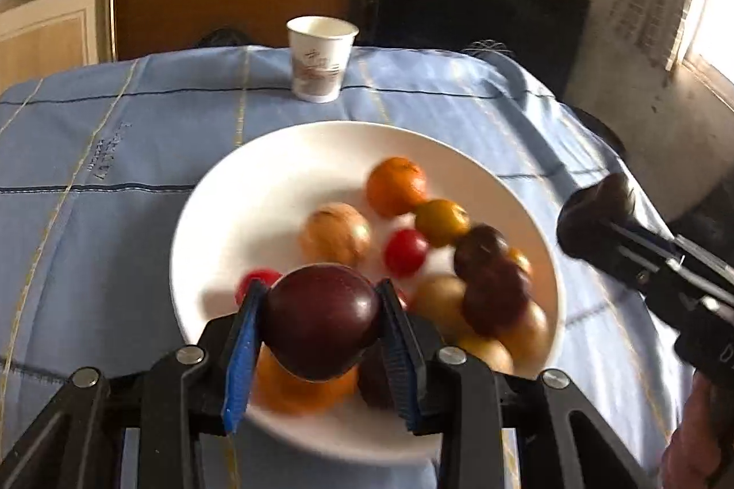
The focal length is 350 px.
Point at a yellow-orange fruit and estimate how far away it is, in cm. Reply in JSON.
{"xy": [441, 222], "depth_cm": 22.3}
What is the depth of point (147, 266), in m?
0.22
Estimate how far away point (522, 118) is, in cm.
40.6
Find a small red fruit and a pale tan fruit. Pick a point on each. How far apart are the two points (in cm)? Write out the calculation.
Small red fruit: at (406, 252), depth ≈ 21.3 cm
Pale tan fruit: at (335, 233), depth ≈ 20.7 cm
Offset across the image ≈ 4.6 cm
Depth offset = 21.3 - 20.7 = 0.6 cm
Straight-line distance = √(offset across the image² + depth offset²) = √(4.6² + 0.6²) = 4.6 cm
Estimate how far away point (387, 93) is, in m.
0.42
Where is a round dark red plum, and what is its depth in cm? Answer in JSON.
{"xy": [322, 321], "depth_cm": 9.8}
